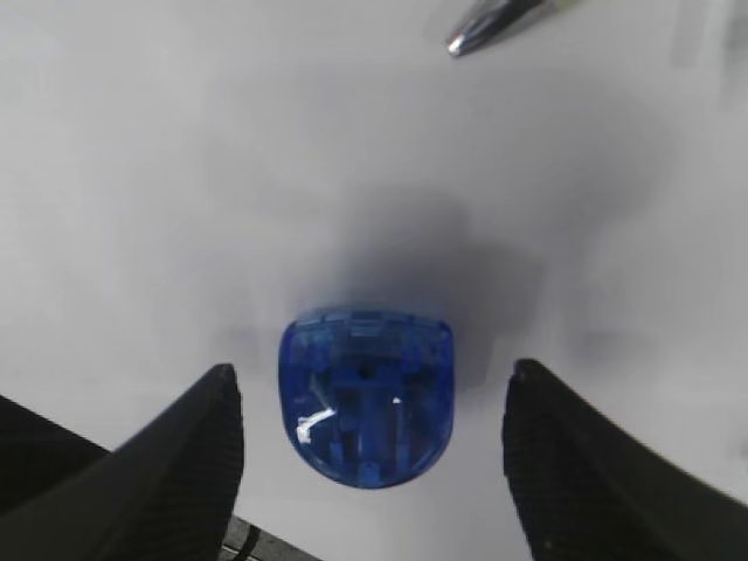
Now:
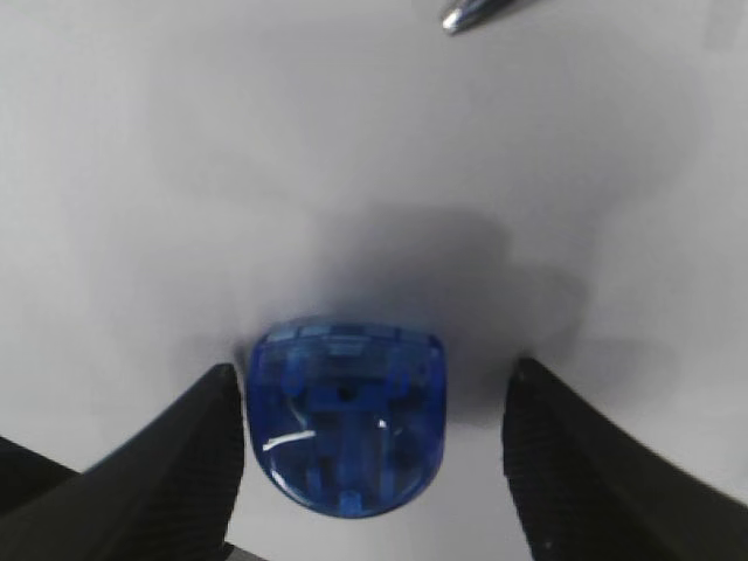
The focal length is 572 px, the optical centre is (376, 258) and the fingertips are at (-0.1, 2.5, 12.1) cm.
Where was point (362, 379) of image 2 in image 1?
[380, 358]
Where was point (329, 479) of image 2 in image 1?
[350, 452]
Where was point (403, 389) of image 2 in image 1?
[416, 368]
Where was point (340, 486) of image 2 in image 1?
[360, 458]
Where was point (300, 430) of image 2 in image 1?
[325, 406]
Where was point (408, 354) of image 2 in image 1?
[420, 336]
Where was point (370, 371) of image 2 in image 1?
[386, 351]
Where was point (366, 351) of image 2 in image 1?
[383, 333]
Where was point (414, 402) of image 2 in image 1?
[426, 380]
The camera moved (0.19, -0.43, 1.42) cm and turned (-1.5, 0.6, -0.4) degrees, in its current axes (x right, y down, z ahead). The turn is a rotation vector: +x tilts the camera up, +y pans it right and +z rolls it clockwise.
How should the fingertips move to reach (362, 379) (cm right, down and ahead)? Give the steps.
Same point in image 1: (380, 358)
Lens distortion: small
Corrected for the turn = (380, 358) rotated by (1.5, -0.6, 0.4) degrees = (373, 343)
Disparity in y = 343 − 379 = -36 px
Pixels from centre = 343 − 258 = 85 px
Depth = (focal length × move down − pixels from centre × move ahead) ÷ disparity = (572 × (-0.43) − 85 × 1.42) ÷ (-36) = (-245.96 − 120.7) ÷ (-36) = -366.66 ÷ (-36) = 10.2 cm
Right of the camera = (x − centre x) × depth ÷ focal length = (362 − 376) × 10.2 ÷ 572 = -0.2 cm
Down from the camera = (y − centre y) × depth ÷ focal length = (379 − 258) × 10.2 ÷ 572 = 2.2 cm
Offset = (right, down, depth) − fingertips = (-0.2, 2.2, 10.2) − (-0.1, 2.5, 12.1) = (-0.1, -0.3, -1.9) cm
Would closing now pinch that exact spot? maybe
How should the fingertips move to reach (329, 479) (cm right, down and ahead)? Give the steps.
Same point in image 1: (350, 452)
Lens distortion: small
Corrected for the turn = (350, 452) rotated by (1.5, -0.6, 0.4) degrees = (343, 435)
Disparity in y = 435 − 479 = -44 px
Pixels from centre = 435 − 258 = 177 px
Depth = (focal length × move down − pixels from centre × move ahead) ÷ disparity = (572 × (-0.43) − 177 × 1.42) ÷ (-44) = (-245.96 − 251.34) ÷ (-44) = -497.3 ÷ (-44) = 11.3 cm
Right of the camera = (x − centre x) × depth ÷ focal length = (329 − 376) × 11.3 ÷ 572 = -0.9 cm
Down from the camera = (y − centre y) × depth ÷ focal length = (479 − 258) × 11.3 ÷ 572 = 4.4 cm
Offset = (right, down, depth) − fingertips = (-0.9, 4.4, 11.3) − (-0.1, 2.5, 12.1) = (-0.8, 1.9, -0.8) cm
Would closing now pinch that exact spot? maybe
